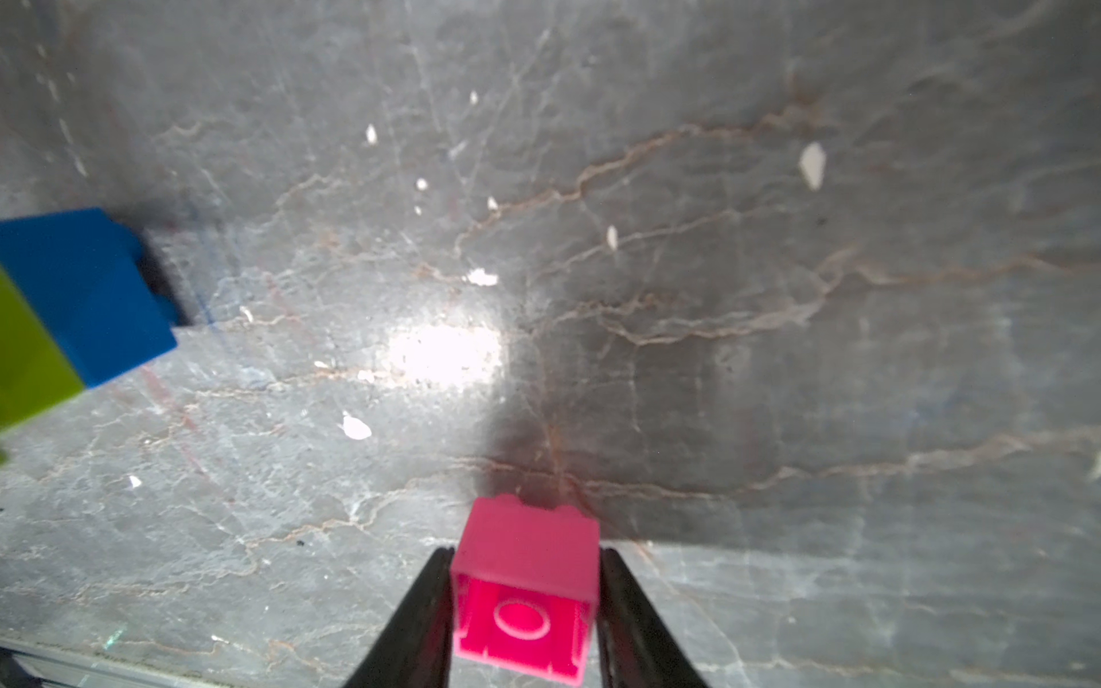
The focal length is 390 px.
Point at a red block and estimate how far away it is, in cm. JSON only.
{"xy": [525, 565], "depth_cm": 8.2}
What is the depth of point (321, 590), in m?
0.144
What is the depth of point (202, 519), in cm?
13.9
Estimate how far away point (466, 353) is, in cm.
8.9
